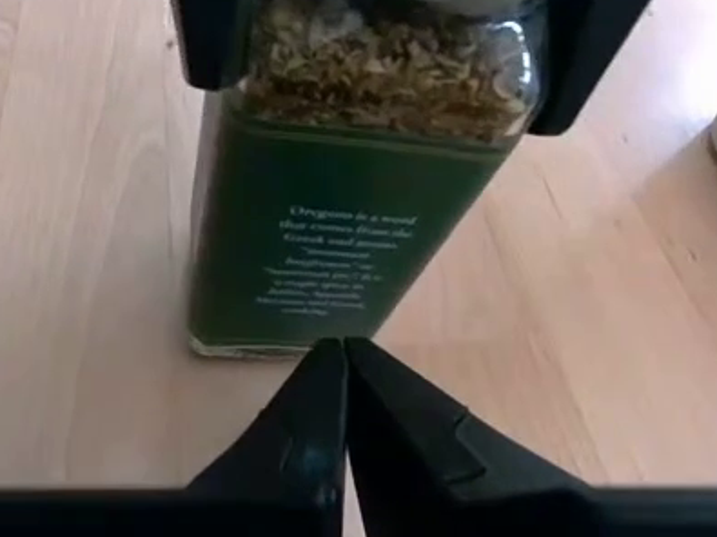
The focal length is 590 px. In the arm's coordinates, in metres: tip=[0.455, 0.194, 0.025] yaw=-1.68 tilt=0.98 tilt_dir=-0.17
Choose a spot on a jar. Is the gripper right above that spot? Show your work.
Jar: pixel (298, 336)
Where the gripper would land: (312, 430)
Gap right in the image ≈ -0.005 m
Gap up in the image ≈ 0.010 m
Image right, in the arm's axes = (cos(yaw), sin(yaw)) = (cos(-1.68), sin(-1.68)) = (-0.109, -0.994)
Image up, in the arm's axes = (-sin(yaw), cos(yaw)) = (0.994, -0.109)
Move = gap right × image right + gap up × image up = -0.005 × (-0.109, -0.994) + 0.010 × (0.994, -0.109) = (0.010, 0.004) m
Goal = tip + move = (0.455, 0.194) + (0.010, 0.004) = (0.465, 0.198) m
Length of the move = √(0.010² + 0.004²) = 0.011 m
Lined up (within 0.02 m)? 0.011 < 0.02, so yes
